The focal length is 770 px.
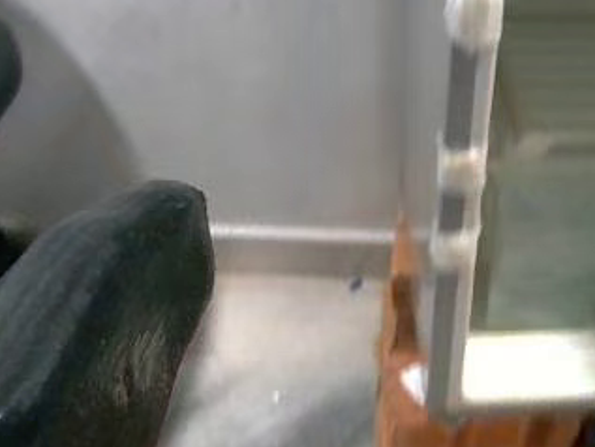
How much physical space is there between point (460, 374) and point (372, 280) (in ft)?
1.600

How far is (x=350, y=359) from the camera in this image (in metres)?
1.077

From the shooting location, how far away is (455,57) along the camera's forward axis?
499 mm

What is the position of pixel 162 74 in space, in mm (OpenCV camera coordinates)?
(-180, -201, 1033)

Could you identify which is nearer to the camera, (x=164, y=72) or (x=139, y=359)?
(x=139, y=359)

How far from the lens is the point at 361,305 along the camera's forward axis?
3.799 ft

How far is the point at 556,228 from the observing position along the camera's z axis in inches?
27.53

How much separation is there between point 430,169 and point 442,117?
80mm

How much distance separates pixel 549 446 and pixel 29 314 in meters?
0.825

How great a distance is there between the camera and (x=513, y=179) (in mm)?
662

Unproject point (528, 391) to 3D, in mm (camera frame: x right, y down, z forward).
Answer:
(227, 167, 731)

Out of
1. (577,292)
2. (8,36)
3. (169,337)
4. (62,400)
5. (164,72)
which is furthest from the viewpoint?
(164,72)

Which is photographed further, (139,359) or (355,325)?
(355,325)

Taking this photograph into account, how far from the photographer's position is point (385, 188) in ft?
3.599

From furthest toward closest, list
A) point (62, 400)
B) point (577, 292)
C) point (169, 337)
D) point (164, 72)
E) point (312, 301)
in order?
point (312, 301) > point (164, 72) > point (577, 292) > point (169, 337) > point (62, 400)

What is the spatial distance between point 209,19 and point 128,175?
285 millimetres

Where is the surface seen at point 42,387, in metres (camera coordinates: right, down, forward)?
(-0.020, 0.013, 0.065)

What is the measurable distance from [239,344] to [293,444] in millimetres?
186

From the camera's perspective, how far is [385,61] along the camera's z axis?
976mm

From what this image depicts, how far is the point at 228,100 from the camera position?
1.043 m

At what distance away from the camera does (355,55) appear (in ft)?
3.205

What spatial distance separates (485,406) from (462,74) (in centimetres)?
37.0
